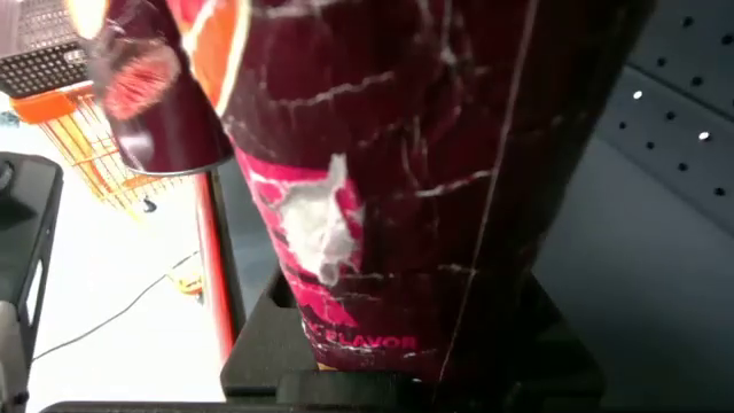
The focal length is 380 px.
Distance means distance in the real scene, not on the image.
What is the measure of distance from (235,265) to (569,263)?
21.1cm

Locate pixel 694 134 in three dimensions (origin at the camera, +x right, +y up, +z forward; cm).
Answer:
(21.5, 4.6, 24.3)

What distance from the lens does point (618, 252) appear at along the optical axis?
0.242 metres

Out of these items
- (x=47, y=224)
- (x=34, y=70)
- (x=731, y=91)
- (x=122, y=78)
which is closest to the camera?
(x=122, y=78)

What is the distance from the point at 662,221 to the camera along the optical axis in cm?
25.8

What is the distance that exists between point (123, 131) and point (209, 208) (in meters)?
0.092

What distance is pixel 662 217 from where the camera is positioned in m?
0.261

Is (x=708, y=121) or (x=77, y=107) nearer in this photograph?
(x=708, y=121)

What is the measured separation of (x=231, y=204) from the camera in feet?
0.877

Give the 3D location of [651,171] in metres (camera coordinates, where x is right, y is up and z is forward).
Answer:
(0.211, 0.025, 0.274)

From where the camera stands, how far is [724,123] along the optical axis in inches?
8.91

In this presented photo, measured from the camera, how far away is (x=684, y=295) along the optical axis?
21.7 centimetres

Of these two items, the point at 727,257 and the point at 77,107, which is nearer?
the point at 727,257

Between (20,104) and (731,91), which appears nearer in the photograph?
(731,91)

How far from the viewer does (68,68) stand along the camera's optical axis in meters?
0.604

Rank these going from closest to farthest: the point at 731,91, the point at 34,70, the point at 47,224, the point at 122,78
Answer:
the point at 122,78 → the point at 731,91 → the point at 47,224 → the point at 34,70

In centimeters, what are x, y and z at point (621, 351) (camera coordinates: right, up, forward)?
(13.8, -7.9, 20.1)

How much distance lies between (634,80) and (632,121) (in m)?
0.029

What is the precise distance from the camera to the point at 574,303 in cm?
22.0

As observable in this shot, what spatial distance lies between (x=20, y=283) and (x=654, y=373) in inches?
19.81

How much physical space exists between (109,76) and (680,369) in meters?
0.314

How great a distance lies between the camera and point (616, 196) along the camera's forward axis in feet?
0.908

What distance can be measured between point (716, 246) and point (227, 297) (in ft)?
1.002
